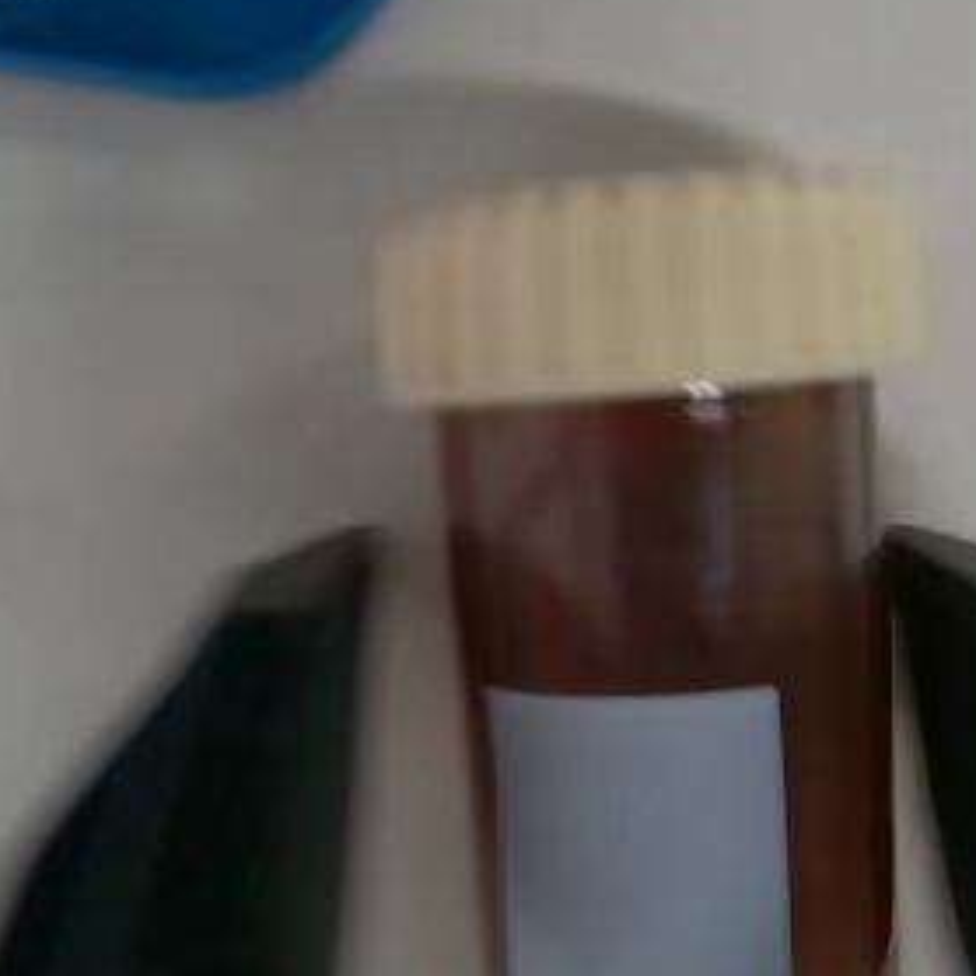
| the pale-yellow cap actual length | 3.5cm. |
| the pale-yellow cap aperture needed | 1.3cm. |
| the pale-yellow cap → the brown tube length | 3.3cm. |
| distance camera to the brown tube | 8.5cm. |
